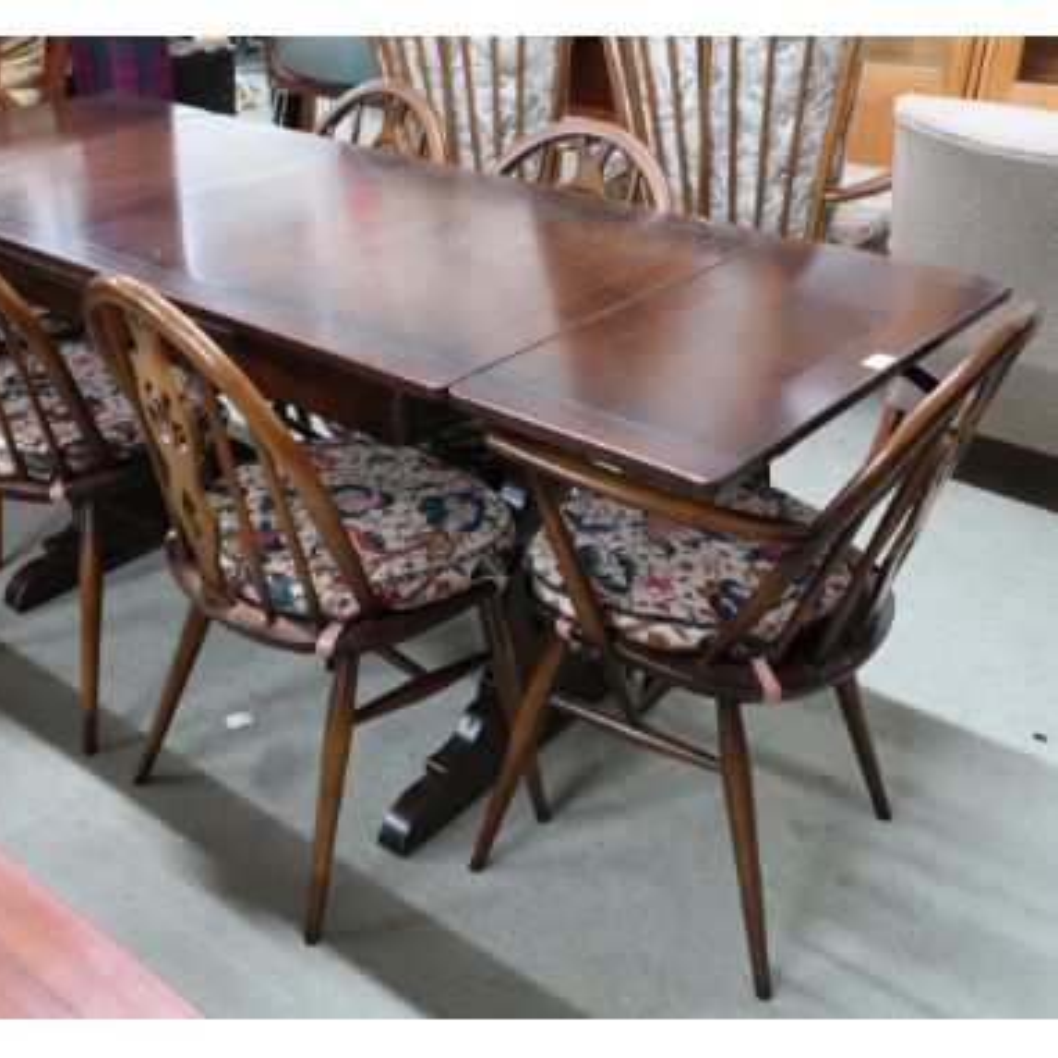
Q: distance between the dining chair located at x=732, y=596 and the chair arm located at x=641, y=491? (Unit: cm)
About 31.6 cm apart.
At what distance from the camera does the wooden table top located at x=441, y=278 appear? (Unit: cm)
287.6 cm, roughly.
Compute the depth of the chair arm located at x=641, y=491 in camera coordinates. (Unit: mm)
2441 mm or so.
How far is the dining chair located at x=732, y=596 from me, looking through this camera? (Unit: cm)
Around 268.3 cm.
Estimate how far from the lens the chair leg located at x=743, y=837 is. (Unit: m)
Roughly 2.684 m from the viewpoint.
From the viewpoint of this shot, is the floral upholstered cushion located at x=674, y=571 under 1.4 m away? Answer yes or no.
No.
